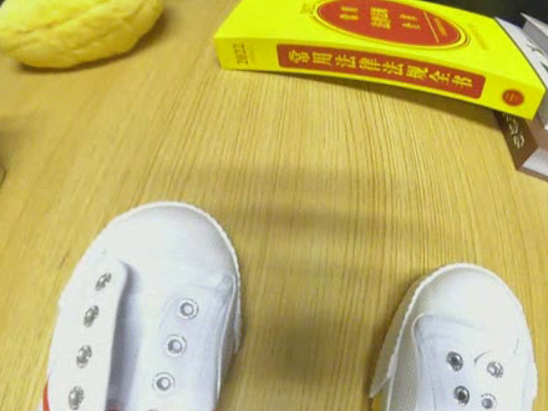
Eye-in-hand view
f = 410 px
[request] Estimate how far the point at (128, 75) lies from the point at (54, 34) in the physical scene. Answer in cm.
[reply] 8.7
[request] distance the point at (229, 224) and the point at (16, 228)
Answer in cm.
[reply] 14.8
[request] What depth does the camera see the point at (229, 224) at in cm?
[reply] 24.8
[request] Is the point at (425, 289) nearer to the camera than the point at (128, 75), or the other way round?
[reply] point at (425, 289)
[request] Is the point at (377, 364) out past 10 cm from the camera? Yes or no?
[reply] Yes
[request] Checking: how far is the point at (16, 228) from my camera right now in cm?
[reply] 24.3
[request] Not the pixel distance, the real one: how far is the point at (179, 319) from the point at (377, 364) in cm?
[reply] 10.3
[request] Is the camera more than 6.7 cm away from the point at (179, 319)? Yes or no?
[reply] Yes
